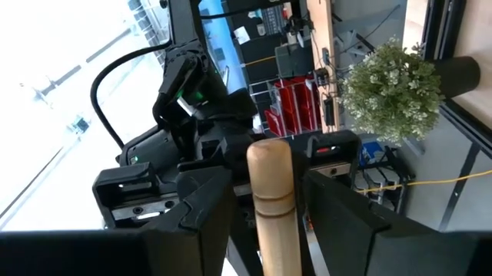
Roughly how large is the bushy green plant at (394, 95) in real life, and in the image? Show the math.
True size ~ 16.9 cm
Endpoints: (365, 56), (424, 136)
Size in pixels = sqrt((424 - 365)**2 + (136 - 56)**2) = 99 px
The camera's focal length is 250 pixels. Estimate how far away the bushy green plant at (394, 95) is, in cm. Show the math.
Depth = focal length * true size / size in pixels = 250 * 16.9 / 99 = 42.7 cm
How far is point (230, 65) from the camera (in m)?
5.124
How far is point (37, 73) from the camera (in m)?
2.286
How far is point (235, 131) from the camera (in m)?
0.201
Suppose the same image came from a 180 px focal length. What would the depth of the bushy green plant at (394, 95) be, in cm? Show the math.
Depth = focal length * true size / size in pixels = 180 * 16.9 / 99 = 30.7 cm
